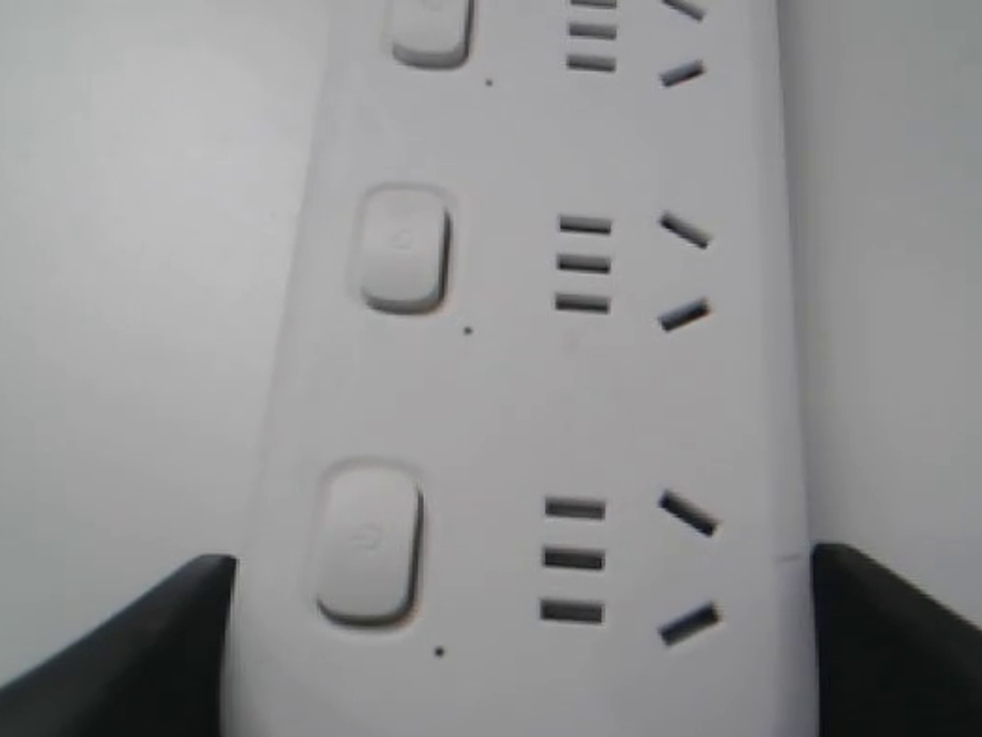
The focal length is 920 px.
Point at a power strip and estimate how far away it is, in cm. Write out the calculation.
Position in the image: (550, 411)
Endpoints: (268, 429), (799, 429)
Span in pixels = 799 - 268 = 531 px
Real span: about 6.8 cm
Depth = focal length * real span / span in pixels = 920 * 6.8 / 531 = 11.8 cm
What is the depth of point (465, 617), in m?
0.108
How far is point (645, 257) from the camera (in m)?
0.128
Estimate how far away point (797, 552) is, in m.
0.115
